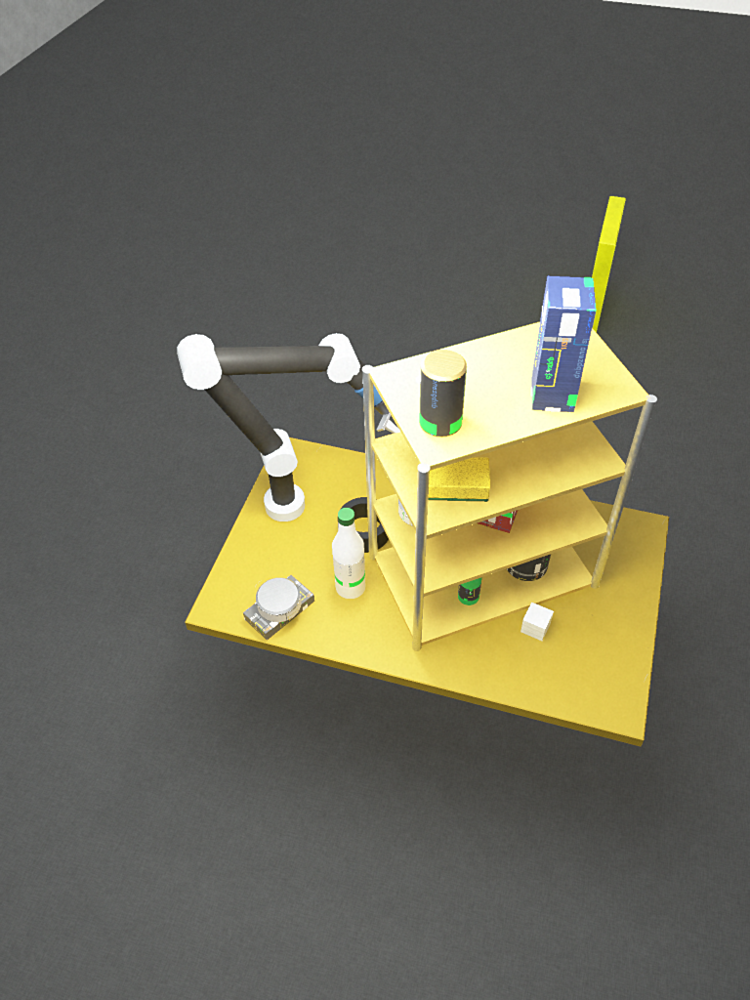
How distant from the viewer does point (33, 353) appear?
3256 millimetres

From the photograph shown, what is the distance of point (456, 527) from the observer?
146.3cm

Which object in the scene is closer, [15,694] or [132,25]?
[15,694]

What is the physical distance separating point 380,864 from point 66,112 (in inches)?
152.65

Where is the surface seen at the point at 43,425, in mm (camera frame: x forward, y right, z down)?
(3020, -1113, -251)

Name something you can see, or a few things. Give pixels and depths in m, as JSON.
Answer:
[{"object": "can", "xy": [441, 393], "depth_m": 1.279}]

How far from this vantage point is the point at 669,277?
3479 millimetres

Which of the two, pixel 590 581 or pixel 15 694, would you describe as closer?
pixel 590 581

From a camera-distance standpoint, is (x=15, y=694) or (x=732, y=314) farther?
(x=732, y=314)

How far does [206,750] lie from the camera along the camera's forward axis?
2.27 m

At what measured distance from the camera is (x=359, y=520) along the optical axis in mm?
1910

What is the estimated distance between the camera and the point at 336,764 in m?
2.25

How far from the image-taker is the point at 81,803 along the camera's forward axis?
2.19 meters

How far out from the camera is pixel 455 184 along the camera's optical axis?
3925 mm

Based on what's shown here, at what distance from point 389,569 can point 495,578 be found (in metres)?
0.21

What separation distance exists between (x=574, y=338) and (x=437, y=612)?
67.2 centimetres

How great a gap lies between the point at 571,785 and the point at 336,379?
1178 mm

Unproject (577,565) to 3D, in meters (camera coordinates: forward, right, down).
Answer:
(1.812, 0.408, 0.133)
